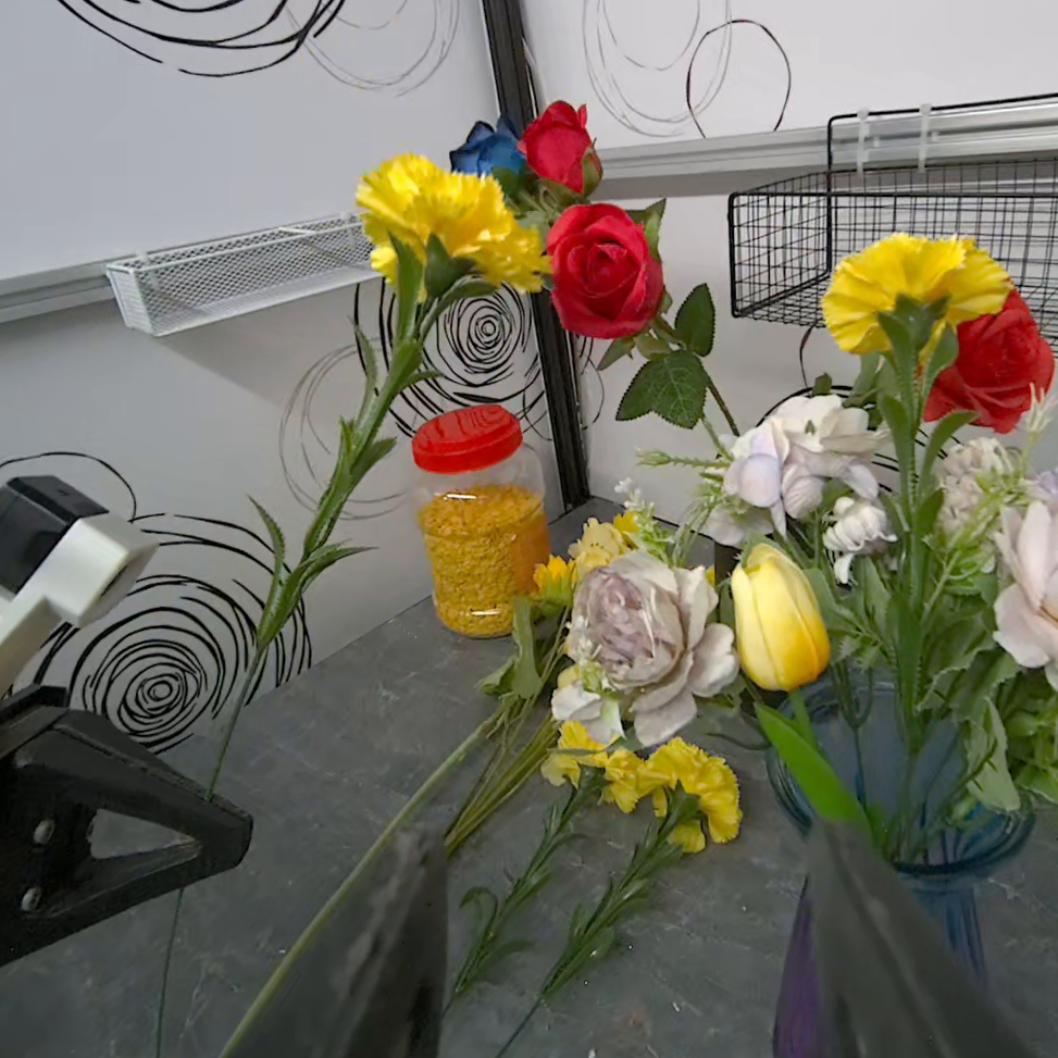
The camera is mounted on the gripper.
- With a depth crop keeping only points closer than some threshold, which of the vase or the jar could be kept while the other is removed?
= the vase
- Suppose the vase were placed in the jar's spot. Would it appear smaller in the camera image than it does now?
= yes
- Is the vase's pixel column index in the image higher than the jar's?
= yes
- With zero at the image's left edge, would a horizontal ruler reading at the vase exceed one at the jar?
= yes
